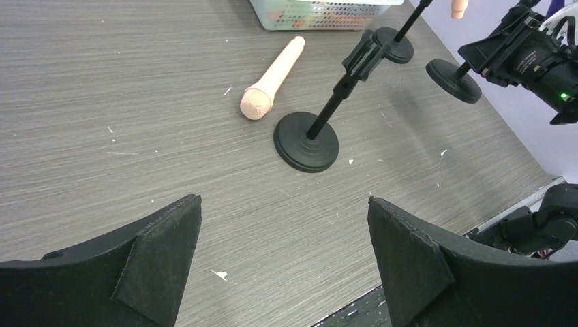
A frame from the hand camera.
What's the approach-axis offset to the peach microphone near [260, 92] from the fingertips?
Close to 11.6 in.
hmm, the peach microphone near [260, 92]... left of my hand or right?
It's left for the peach microphone near [260, 92].
